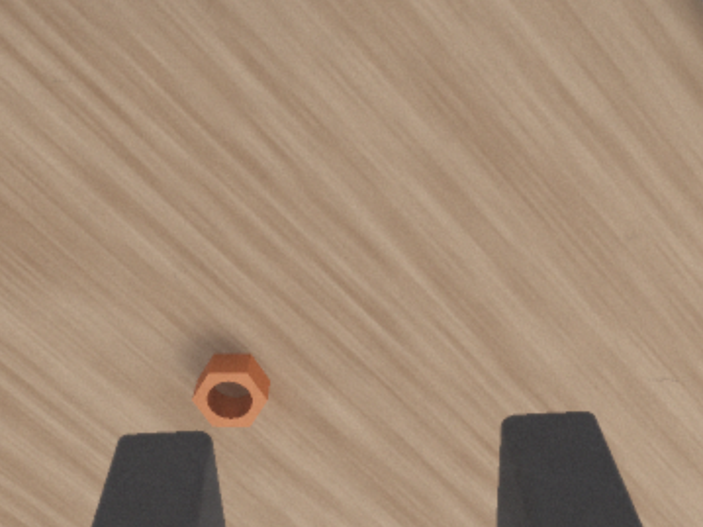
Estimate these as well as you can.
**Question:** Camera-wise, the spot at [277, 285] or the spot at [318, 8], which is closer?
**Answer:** The spot at [318, 8]

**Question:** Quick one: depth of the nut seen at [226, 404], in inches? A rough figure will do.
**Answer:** Around 7 inches

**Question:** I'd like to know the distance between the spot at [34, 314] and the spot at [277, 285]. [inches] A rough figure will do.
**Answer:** Around 2 inches

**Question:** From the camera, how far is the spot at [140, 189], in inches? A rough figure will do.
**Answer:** Around 6 inches

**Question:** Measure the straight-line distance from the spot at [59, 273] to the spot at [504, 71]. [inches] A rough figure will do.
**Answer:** Around 4 inches

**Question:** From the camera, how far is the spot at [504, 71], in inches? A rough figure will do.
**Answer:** Around 6 inches

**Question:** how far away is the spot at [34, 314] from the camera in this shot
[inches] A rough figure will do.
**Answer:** Around 6 inches

